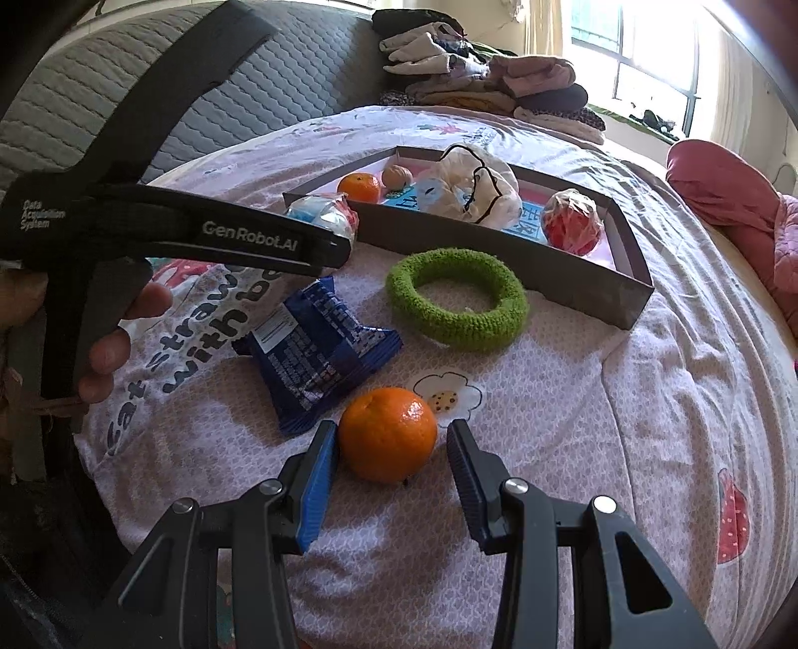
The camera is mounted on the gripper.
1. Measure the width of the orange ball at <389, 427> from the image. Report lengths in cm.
4 centimetres.
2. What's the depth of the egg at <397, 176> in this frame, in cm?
29 centimetres.
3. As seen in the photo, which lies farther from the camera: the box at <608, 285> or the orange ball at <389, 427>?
The box.
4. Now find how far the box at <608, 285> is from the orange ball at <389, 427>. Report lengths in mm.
164 millimetres.
